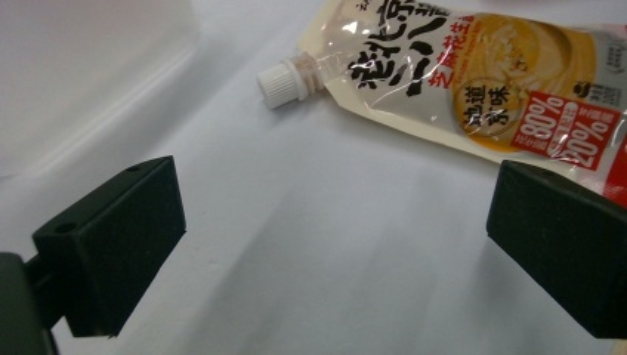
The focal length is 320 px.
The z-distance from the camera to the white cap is 6 in.
